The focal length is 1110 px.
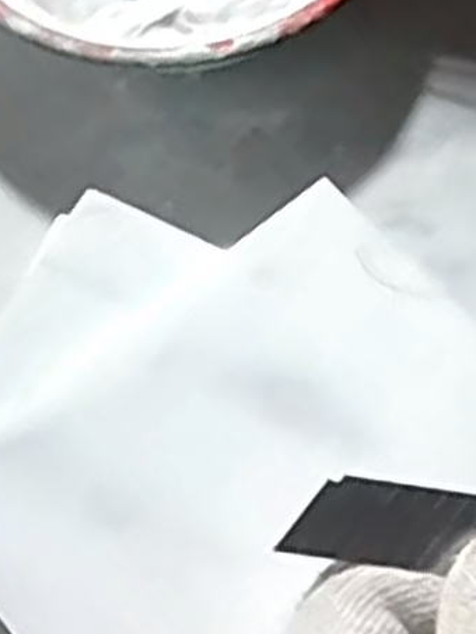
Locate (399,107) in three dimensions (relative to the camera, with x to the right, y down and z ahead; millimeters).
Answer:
(60, -78, 411)

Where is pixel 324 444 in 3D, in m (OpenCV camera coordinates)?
(0.024, 0.035, 0.306)

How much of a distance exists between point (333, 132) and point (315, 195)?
71mm

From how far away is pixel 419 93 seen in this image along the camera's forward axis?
41.2 cm

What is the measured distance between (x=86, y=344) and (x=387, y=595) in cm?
13.8

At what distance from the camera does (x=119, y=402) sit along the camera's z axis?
0.315 metres

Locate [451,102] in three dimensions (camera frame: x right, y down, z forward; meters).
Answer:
(0.079, -0.079, 0.407)

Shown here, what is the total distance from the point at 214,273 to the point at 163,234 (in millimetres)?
24

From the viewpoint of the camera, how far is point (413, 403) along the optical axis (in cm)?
31.1

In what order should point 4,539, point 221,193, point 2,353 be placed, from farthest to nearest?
point 221,193 > point 2,353 > point 4,539

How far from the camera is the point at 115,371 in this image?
32.2cm

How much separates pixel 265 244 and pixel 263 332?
0.029 m

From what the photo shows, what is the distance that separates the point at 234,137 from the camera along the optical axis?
1.334 feet

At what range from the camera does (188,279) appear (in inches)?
13.23

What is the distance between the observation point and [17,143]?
41.2 cm

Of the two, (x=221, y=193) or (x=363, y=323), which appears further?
(x=221, y=193)

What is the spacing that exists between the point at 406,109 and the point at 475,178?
0.039m

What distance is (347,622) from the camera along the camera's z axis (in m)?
0.216

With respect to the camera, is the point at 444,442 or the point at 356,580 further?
the point at 444,442

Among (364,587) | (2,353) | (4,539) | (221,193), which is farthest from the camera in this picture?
(221,193)

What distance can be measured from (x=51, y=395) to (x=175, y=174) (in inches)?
4.56

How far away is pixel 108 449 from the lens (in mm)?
308

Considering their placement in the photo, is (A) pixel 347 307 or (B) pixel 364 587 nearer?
(B) pixel 364 587
